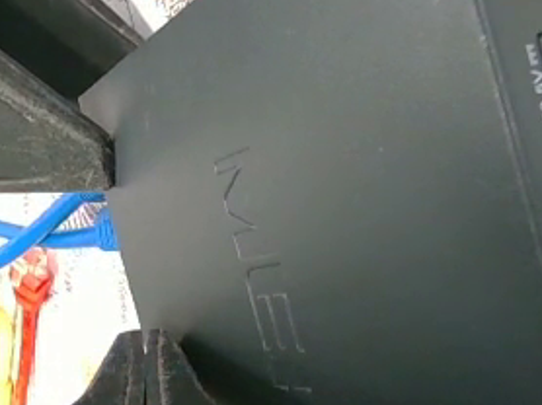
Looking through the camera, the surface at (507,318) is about 8 cm away.
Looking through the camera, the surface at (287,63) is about 10 cm away.
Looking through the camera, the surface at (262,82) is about 11 cm away.
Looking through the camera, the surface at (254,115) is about 11 cm away.
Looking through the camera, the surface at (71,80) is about 17 cm away.
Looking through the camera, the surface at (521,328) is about 8 cm away.
